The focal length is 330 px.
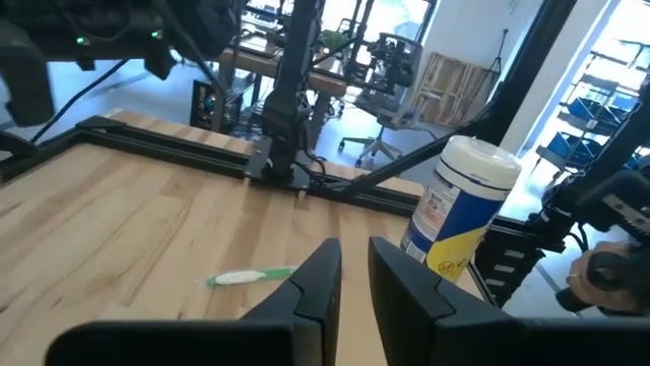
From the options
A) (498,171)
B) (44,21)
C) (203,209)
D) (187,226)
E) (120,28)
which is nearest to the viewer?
(44,21)

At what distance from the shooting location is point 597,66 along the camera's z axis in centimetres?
385.7

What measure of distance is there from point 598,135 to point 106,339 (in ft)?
15.886

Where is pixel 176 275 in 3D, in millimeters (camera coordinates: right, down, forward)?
(-182, 107, 396)

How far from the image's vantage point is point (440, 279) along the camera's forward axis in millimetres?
75

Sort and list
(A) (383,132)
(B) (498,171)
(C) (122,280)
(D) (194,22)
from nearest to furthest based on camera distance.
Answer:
1. (D) (194,22)
2. (C) (122,280)
3. (B) (498,171)
4. (A) (383,132)

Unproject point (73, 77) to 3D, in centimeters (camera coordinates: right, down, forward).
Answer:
(-223.7, -95.6, 287.2)

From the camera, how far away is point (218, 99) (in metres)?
1.809

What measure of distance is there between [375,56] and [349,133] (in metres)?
1.441

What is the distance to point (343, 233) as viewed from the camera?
570 millimetres

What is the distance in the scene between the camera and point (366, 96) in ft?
9.700

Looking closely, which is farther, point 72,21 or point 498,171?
point 498,171

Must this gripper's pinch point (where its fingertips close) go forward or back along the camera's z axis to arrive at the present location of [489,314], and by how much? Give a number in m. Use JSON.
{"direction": "back", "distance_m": 0.051}

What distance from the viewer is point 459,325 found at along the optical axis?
0.052 meters

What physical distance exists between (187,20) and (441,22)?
485.3 cm

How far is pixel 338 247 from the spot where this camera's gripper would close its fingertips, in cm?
1.4

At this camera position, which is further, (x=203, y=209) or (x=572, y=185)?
(x=572, y=185)

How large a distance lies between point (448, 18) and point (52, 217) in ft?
16.290

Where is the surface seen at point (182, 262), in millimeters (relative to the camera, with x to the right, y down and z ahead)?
(-183, 97, 414)

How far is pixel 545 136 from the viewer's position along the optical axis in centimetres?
403.3

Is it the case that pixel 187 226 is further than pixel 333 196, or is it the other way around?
pixel 333 196

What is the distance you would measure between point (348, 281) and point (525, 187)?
360.8 cm

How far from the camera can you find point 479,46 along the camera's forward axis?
4511 millimetres

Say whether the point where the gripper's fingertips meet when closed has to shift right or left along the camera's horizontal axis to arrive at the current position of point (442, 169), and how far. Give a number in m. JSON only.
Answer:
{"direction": "right", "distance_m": 0.154}

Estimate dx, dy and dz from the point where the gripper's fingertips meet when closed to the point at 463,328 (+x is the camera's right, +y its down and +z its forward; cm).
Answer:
(1.0, 0.2, -6.0)

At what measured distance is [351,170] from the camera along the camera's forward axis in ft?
2.607

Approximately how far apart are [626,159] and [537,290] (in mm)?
1975
